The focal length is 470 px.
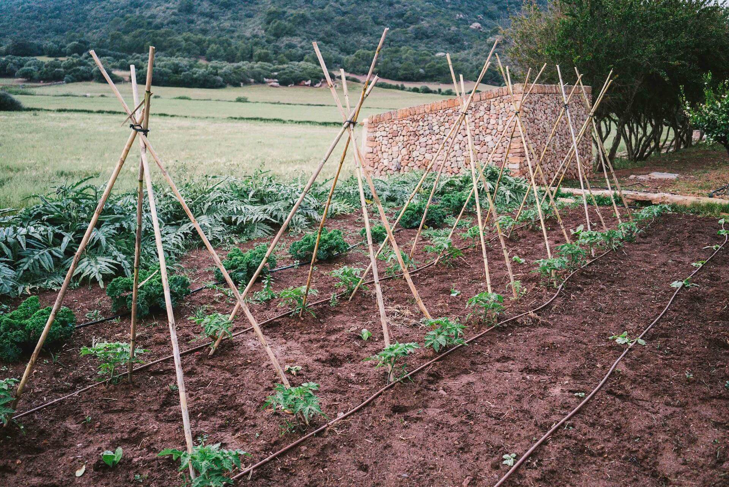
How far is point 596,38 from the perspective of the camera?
1120 cm

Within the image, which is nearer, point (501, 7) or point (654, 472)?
point (654, 472)

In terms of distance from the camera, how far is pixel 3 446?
2525mm

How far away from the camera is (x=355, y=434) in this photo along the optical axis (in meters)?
2.63

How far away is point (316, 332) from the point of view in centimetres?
389

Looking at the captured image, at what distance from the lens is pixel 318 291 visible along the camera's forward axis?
4676 mm

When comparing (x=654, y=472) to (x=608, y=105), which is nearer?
(x=654, y=472)

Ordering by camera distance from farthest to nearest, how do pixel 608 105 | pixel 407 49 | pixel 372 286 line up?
pixel 407 49
pixel 608 105
pixel 372 286

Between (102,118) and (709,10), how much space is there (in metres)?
20.7

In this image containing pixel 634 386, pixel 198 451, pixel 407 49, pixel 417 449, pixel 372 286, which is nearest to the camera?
pixel 198 451

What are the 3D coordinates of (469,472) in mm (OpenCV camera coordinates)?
(524, 1142, 2367)

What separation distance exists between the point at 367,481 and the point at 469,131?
3.37 m

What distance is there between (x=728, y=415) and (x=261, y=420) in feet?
8.95

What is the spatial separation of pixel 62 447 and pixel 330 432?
1.44 m

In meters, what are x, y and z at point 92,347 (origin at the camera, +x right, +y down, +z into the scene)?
(-2.05, 0.78, 3.58)

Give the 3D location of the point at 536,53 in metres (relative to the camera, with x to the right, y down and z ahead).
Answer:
(4.68, -5.18, 12.93)

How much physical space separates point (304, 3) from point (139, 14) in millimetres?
15643

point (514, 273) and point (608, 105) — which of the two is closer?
point (514, 273)

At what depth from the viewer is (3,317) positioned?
344 centimetres

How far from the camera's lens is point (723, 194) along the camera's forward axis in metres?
8.96

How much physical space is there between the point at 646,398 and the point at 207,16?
47.9m

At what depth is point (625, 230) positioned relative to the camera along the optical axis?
6133 mm

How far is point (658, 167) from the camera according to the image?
13.3 metres
